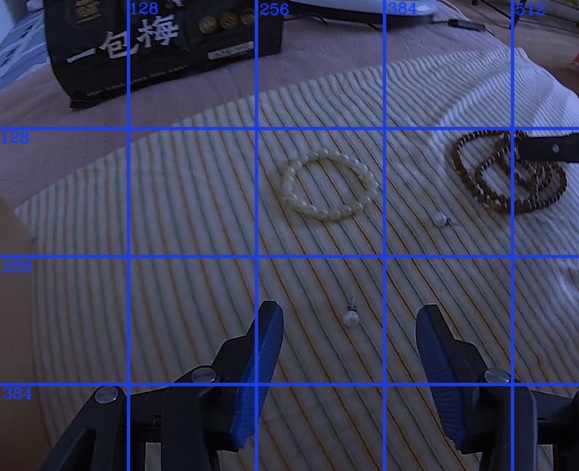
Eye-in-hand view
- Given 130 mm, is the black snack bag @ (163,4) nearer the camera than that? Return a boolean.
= false
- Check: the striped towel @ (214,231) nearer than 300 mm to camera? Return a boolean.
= true
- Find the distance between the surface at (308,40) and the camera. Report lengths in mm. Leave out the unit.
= 339
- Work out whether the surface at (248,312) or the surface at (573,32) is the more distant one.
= surface at (573,32)
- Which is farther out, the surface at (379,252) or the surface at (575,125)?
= surface at (575,125)
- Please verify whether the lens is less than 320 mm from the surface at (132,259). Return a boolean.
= true
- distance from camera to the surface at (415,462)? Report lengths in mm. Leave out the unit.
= 131
